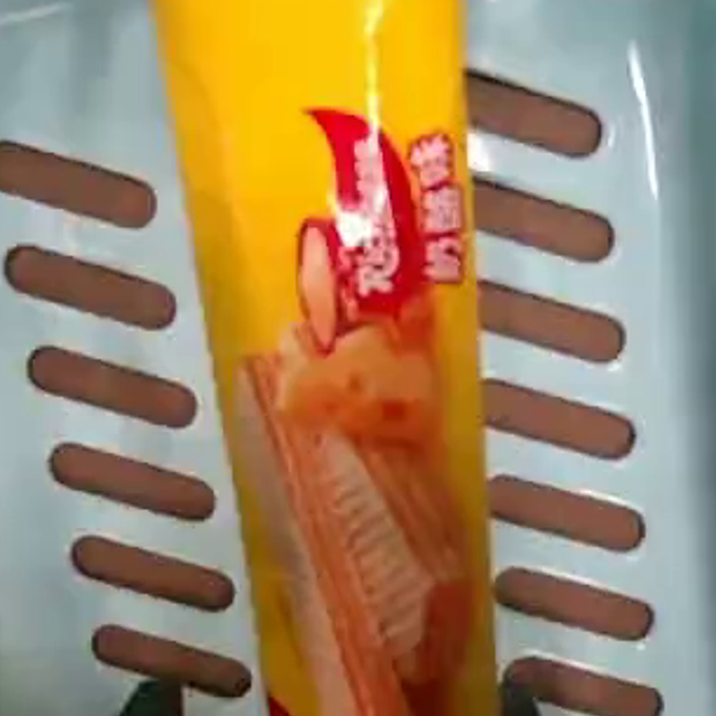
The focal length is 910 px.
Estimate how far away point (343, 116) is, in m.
0.092
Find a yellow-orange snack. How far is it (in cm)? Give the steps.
Pixel: (334, 395)
Edge pixels: (224, 424), (482, 408)
Size in pixels = √((482 − 224)² + (424 − 408)²) = 258 px
True size ≈ 2.9 cm
Depth = focal length × true size / size in pixels = 910 × 2.9 / 258 = 10.2 cm
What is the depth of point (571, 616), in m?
0.209
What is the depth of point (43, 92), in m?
0.186
